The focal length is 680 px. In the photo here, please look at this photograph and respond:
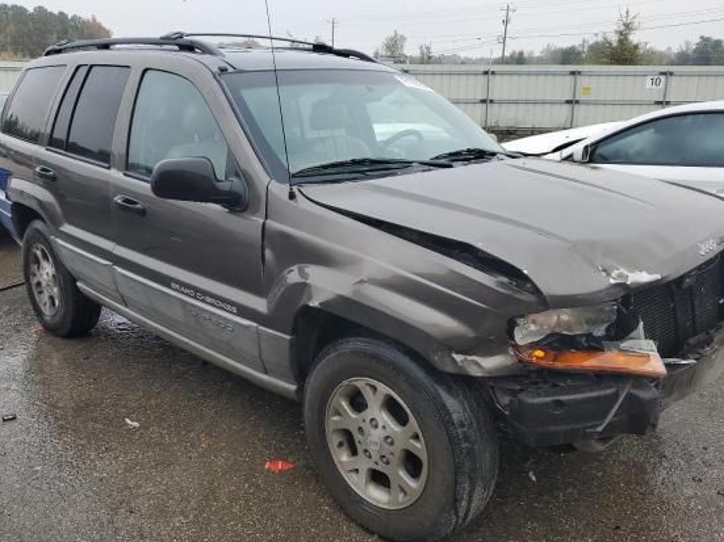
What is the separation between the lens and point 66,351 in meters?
4.59

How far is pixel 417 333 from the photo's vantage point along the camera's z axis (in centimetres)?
229

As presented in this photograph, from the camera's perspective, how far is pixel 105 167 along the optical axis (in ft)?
12.2

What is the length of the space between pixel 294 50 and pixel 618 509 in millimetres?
2944

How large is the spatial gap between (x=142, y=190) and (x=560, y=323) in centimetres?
219

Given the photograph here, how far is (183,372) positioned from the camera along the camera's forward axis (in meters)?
4.22

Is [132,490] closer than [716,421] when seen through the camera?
Yes

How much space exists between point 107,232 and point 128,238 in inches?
10.2

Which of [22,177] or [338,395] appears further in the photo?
[22,177]

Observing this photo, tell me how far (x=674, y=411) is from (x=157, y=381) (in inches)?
117

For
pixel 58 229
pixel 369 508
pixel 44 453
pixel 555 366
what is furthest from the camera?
pixel 58 229

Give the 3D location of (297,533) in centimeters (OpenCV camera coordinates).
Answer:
(-26, 106, 271)

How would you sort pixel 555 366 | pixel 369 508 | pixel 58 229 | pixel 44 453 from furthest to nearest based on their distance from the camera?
pixel 58 229
pixel 44 453
pixel 369 508
pixel 555 366

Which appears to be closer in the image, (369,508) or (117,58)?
(369,508)

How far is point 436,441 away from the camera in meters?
2.32

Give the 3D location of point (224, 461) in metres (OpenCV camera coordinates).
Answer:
(-0.66, 0.91, 3.23)

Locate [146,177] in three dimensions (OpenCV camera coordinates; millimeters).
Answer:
(-1087, -470, 3452)

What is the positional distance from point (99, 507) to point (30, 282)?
2.55 m

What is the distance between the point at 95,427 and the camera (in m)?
3.57

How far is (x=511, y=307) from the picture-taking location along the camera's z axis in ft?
7.10

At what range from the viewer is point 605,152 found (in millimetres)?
5535

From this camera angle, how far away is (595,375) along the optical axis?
7.39 feet

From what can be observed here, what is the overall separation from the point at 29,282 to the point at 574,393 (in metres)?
4.13
